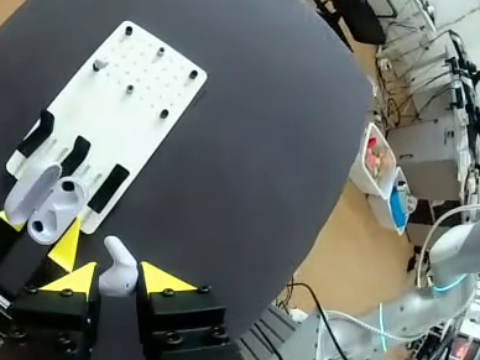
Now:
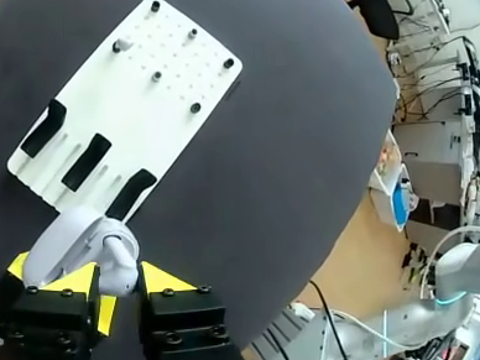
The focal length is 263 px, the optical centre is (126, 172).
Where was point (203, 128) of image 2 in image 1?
[173, 131]
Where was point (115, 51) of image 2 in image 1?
[95, 70]
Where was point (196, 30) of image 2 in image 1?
[163, 48]
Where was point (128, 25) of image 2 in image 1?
[105, 48]
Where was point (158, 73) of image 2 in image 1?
[131, 86]
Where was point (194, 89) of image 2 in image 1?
[163, 98]
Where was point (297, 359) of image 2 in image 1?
[291, 358]
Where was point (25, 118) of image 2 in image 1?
[19, 127]
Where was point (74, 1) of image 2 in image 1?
[62, 29]
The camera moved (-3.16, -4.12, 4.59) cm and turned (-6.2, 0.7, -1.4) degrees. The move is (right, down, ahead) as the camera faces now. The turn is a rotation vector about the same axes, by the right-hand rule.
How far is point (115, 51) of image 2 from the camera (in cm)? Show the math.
Same point in image 1: (95, 70)
Lens distortion: too large to triangulate
Depth by eye: about 29.4 cm
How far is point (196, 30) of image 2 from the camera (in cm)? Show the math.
Same point in image 1: (163, 48)
Lens distortion: too large to triangulate
Depth by eye: about 29.5 cm
